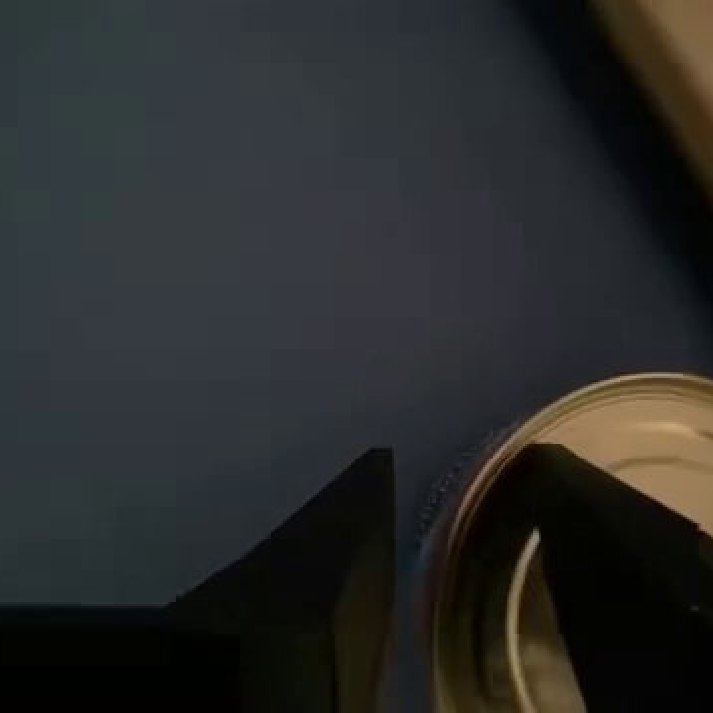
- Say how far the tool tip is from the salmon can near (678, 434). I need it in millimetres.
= 36
